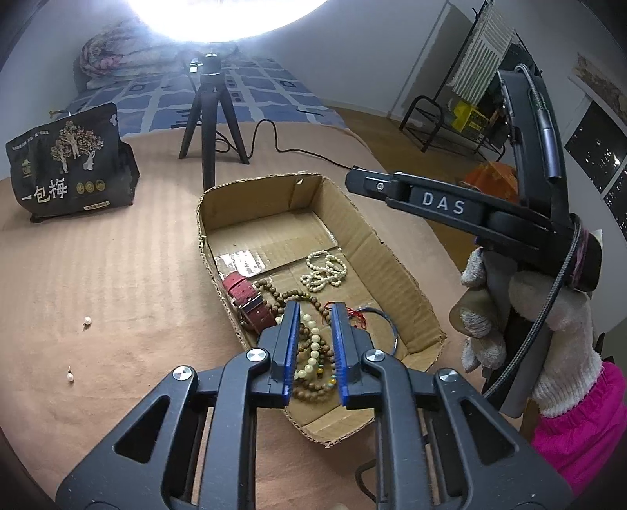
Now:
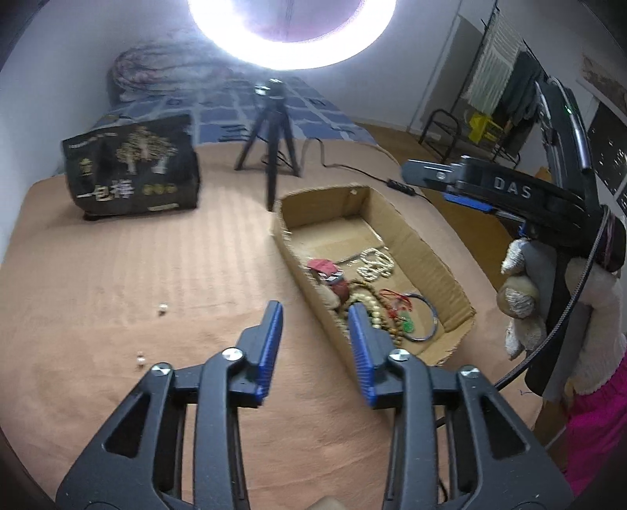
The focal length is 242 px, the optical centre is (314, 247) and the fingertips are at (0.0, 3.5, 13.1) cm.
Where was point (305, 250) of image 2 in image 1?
[236, 254]
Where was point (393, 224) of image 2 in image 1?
[348, 222]
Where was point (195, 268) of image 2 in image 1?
[119, 275]
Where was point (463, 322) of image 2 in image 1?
[430, 345]
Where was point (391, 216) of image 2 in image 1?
[346, 211]
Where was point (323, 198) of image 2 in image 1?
[262, 190]
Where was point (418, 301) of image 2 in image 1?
[375, 316]
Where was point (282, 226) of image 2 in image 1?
[199, 228]
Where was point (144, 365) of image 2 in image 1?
[72, 381]
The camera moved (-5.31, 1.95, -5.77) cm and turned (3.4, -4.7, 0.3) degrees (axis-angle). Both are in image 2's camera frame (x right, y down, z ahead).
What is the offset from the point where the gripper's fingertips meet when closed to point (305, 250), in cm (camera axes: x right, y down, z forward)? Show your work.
In image 1: (236, 254)
Lens distortion: small
Corrected for the turn = (236, 254) rotated by (-3.4, 4.7, -0.3) degrees = (257, 268)
Parallax in x = 257 - 305 = -48 px
Pixels from centre = 257 - 314 = -57 px
Depth = (focal length · move right - pixels from centre · move ahead) / parallax = (242 · (-5.31) - (-57) · (-5.77)) / (-48) = (-1285.02 - 328.89) / (-48) = -1613.91 / (-48) = 33.6 cm
Right of the camera = (x - centre x) · depth / focal length = (305 - 314) · 33.6 / 242 = -1.2 cm
Down from the camera = (y - centre y) · depth / focal length = (250 - 247) · 33.6 / 242 = 0.4 cm
From the fingertips = (right, down, depth) - fingertips = (-1.2, 0.4, 33.6) - (0.0, 3.5, 13.1) = (-1.2, -3.1, 20.5) cm
If I closed now, would that point be between the fingertips? no
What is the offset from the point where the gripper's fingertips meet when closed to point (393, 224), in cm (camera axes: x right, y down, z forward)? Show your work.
In image 1: (348, 222)
Lens distortion: too large to triangulate
Estimated depth ≈ 35.1 cm
Right of the camera ≈ 11.9 cm
Down from the camera ≈ -3.4 cm
From the fingertips = (right, down, depth) - fingertips = (11.9, -3.4, 35.1) - (0.0, 3.5, 13.1) = (11.9, -6.9, 22.0) cm
If I closed now, would that point be between the fingertips? no
